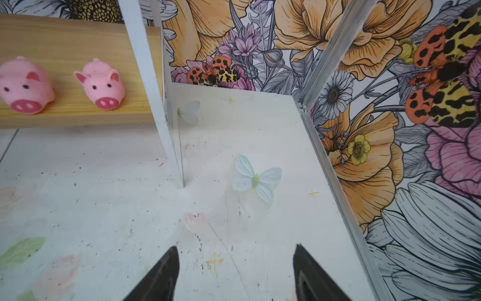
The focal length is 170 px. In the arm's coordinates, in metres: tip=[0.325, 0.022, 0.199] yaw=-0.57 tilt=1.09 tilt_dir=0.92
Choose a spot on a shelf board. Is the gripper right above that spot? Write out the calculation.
Shelf board: pixel (61, 44)
Where the gripper would land: (213, 275)
Gap right in the image ≈ -0.213 m
Gap up in the image ≈ 0.220 m
Image right, in the arm's axes = (cos(yaw), sin(yaw)) = (cos(-0.57), sin(-0.57)) = (0.842, -0.540)
Image up, in the arm's axes = (-sin(yaw), cos(yaw)) = (0.540, 0.842)
Move = gap right · image right + gap up · image up = -0.213 · (0.842, -0.540) + 0.220 · (0.540, 0.842) = (-0.061, 0.300) m
Goal = tip + move = (0.325, 0.022) + (-0.061, 0.300) = (0.264, 0.322) m
Distance to move = √((-0.061)² + 0.300²) = 0.306 m
Lined up (within 0.02 m)? 0.306 ≥ 0.02, so no
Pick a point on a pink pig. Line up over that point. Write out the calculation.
Pink pig: pixel (99, 77)
Where the gripper would land: (213, 275)
Gap right in the image ≈ -0.121 m
Gap up in the image ≈ 0.129 m
Image right, in the arm's axes = (cos(yaw), sin(yaw)) = (cos(-0.57), sin(-0.57)) = (0.842, -0.540)
Image up, in the arm's axes = (-sin(yaw), cos(yaw)) = (0.540, 0.842)
Move = gap right · image right + gap up · image up = -0.121 · (0.842, -0.540) + 0.129 · (0.540, 0.842) = (-0.032, 0.174) m
Goal = tip + move = (0.325, 0.022) + (-0.032, 0.174) = (0.293, 0.196) m
Distance to move = √((-0.032)² + 0.174²) = 0.177 m
Already lined up (within 0.02 m)? 0.177 ≥ 0.02, so no
